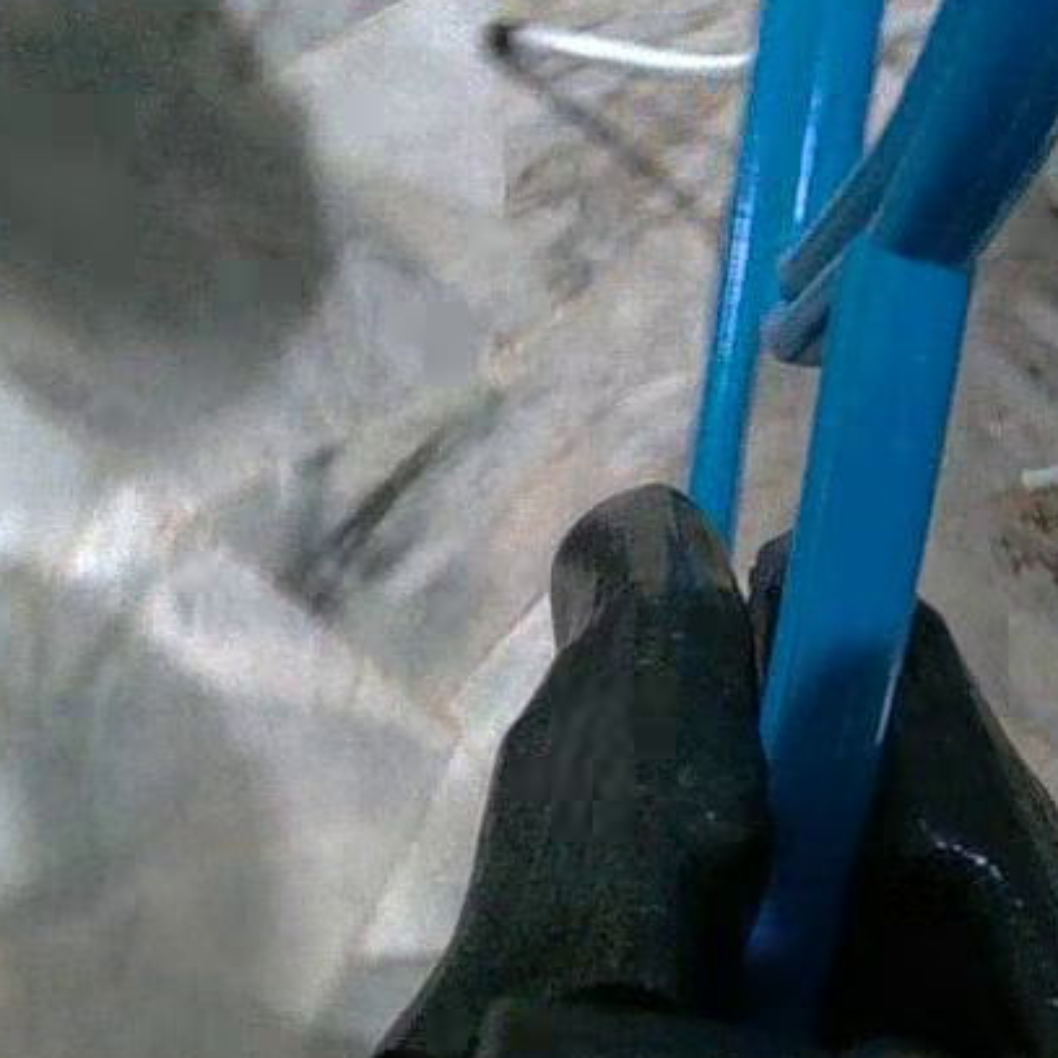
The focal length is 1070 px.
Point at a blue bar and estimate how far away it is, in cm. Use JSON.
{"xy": [898, 318], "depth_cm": 6.1}
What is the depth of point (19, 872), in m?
0.655
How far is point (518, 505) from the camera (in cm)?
87.0
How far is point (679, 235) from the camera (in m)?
1.010
